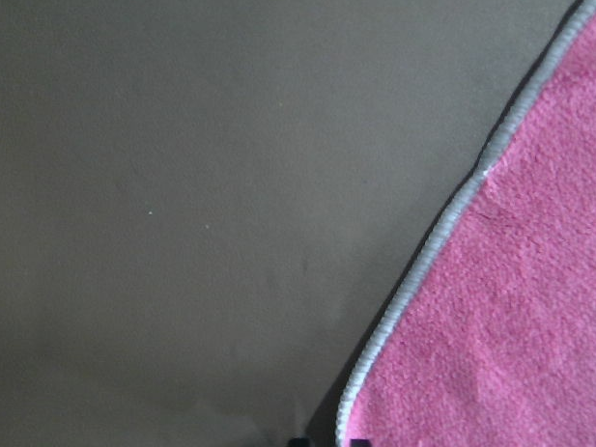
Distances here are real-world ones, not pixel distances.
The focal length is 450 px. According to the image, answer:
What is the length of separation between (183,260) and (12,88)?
0.086m

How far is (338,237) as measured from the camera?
0.168 m

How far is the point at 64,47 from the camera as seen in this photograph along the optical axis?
0.527 ft

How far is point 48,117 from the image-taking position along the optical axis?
160 millimetres

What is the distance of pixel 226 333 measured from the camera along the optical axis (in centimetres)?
16.4

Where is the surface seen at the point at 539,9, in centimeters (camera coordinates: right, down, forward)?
(9.4, -8.4, 17.4)

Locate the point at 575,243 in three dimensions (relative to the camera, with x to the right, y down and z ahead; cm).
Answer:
(10.6, 0.8, 17.2)

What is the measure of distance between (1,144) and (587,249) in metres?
0.220

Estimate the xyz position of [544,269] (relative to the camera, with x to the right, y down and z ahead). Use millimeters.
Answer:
(94, 18, 171)

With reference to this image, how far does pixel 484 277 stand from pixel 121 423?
0.472 feet

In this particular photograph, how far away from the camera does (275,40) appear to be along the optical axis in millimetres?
166

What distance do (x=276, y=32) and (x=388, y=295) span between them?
107 millimetres

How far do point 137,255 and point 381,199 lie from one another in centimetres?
9.2

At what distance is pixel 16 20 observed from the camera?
0.523 feet

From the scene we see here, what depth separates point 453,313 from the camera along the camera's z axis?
0.555 ft

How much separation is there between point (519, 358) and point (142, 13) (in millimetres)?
189

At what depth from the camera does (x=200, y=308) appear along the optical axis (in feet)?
0.537

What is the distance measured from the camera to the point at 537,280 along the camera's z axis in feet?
0.560
